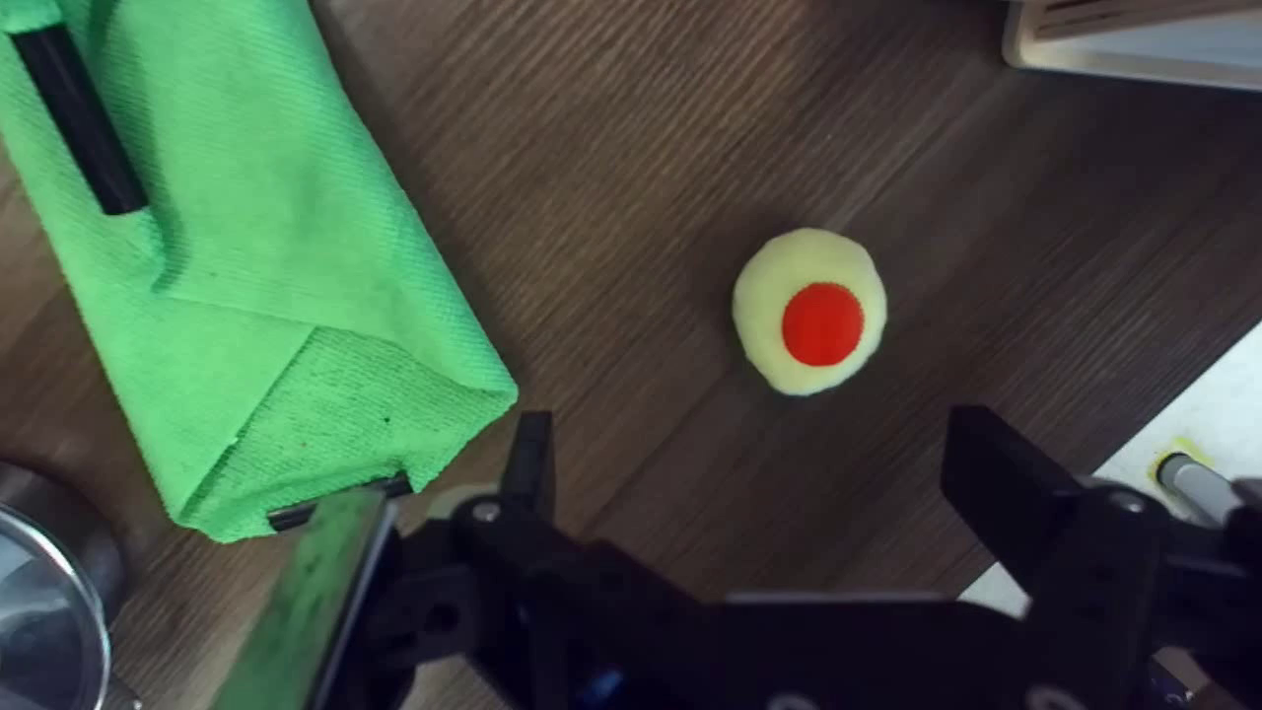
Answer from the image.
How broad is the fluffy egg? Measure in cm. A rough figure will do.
5
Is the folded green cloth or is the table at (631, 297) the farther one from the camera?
table
